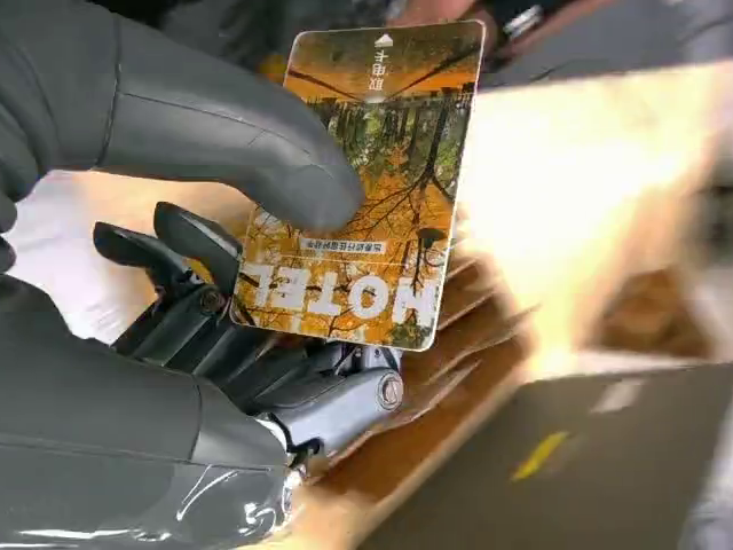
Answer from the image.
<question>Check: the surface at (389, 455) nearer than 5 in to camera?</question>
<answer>no</answer>
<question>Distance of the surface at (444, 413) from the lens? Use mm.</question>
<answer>~319 mm</answer>
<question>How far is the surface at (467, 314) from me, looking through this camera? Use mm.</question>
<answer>~392 mm</answer>
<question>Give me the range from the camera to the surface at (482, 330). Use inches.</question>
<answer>~14.6 in</answer>
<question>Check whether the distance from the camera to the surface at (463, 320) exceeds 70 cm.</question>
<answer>no</answer>
